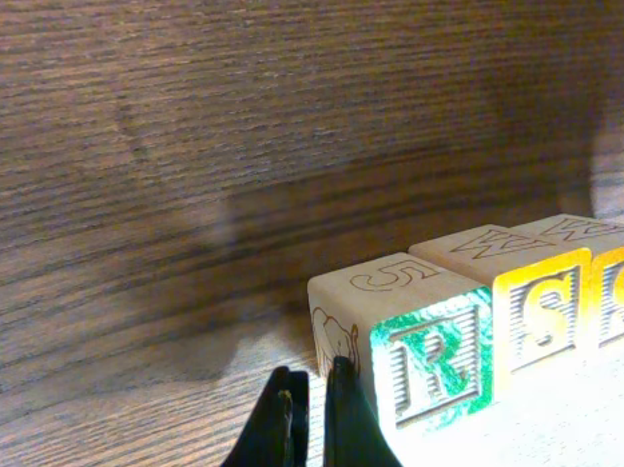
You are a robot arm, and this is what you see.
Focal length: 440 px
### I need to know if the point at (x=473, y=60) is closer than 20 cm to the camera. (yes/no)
yes

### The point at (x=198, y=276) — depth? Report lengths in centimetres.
9.9 cm

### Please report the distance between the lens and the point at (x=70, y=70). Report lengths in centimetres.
8.2 cm

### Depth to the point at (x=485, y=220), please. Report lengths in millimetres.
130 mm

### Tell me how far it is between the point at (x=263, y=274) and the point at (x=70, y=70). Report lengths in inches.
2.3 in

